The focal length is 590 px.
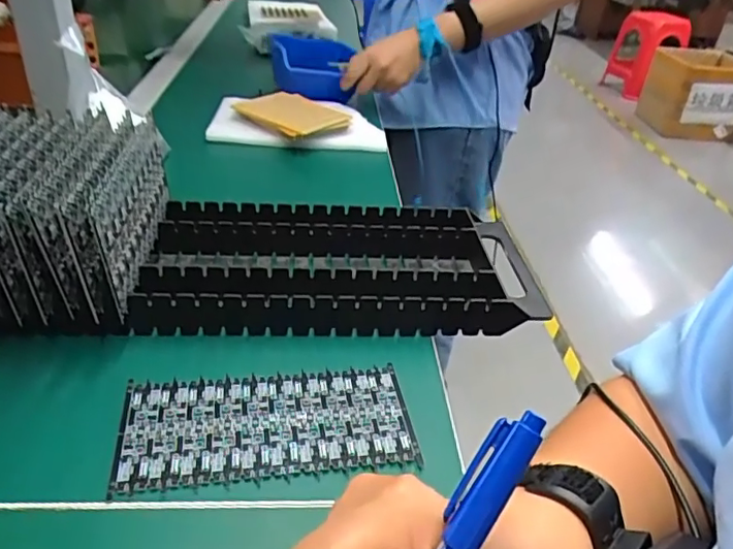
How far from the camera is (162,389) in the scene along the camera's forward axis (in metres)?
0.354

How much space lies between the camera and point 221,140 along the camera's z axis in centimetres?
68.0

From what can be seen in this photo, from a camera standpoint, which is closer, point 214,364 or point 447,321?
point 214,364

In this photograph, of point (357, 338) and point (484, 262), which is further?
point (484, 262)

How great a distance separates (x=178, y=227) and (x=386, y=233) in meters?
0.168

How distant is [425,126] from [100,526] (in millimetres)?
735

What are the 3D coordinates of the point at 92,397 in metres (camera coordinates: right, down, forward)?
(-0.163, 0.073, 0.349)

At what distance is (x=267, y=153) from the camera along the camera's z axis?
69.2 cm

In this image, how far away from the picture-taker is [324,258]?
485 mm

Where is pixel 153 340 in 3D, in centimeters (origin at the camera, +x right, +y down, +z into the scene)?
(-14.4, 4.4, 39.8)

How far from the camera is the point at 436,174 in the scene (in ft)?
3.058

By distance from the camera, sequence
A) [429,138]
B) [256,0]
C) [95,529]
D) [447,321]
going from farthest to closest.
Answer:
[256,0]
[429,138]
[447,321]
[95,529]

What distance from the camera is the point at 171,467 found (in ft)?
1.021

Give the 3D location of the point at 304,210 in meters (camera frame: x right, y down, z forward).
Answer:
(-0.053, -0.055, 0.503)

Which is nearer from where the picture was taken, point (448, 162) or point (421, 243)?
point (421, 243)

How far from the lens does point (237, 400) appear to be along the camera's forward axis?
35.3 cm

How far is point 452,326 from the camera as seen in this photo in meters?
0.415

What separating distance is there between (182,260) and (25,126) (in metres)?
0.148

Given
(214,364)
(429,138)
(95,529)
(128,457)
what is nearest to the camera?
(95,529)

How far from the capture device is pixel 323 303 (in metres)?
0.397

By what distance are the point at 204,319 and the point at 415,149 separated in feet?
1.963

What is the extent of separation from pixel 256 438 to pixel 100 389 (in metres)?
0.103

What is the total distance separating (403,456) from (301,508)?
2.46 inches
